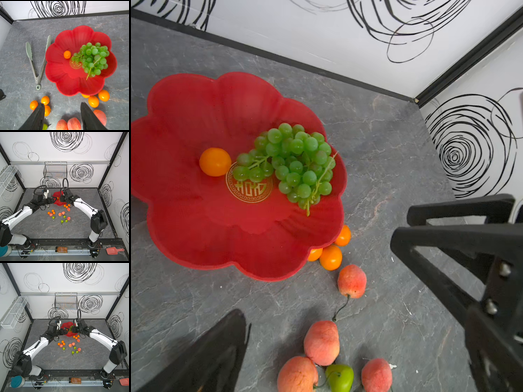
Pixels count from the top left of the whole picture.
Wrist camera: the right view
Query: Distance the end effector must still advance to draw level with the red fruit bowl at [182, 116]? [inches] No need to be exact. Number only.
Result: 9
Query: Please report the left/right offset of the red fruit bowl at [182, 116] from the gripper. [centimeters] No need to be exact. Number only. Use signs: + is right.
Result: -20
